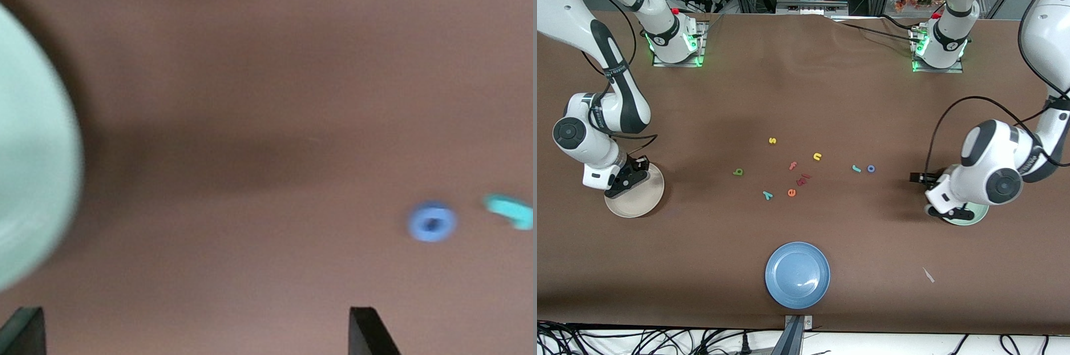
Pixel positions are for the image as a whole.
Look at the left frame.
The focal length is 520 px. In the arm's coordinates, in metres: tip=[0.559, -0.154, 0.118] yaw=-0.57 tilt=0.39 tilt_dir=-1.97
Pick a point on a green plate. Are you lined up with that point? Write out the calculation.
Green plate: pixel (1, 133)
Spot straight below the gripper: (194, 136)
Error right in the picture ≈ -0.097 m
Error up in the picture ≈ 0.010 m
Picture right, in the arm's axes = (cos(yaw), sin(yaw)) = (cos(-0.57), sin(-0.57)) = (0.842, -0.540)
Picture up, in the arm's axes = (-sin(yaw), cos(yaw)) = (0.540, 0.842)
Move = error right × picture right + error up × picture up = -0.097 × (0.842, -0.540) + 0.010 × (0.540, 0.842) = (-0.076, 0.061) m
Goal = tip + move = (0.559, -0.154) + (-0.076, 0.061) = (0.483, -0.093) m
Distance to move = √((-0.076)² + 0.061²) = 0.097 m
Lined up (within 0.02 m)? 0.097 ≥ 0.02, so no
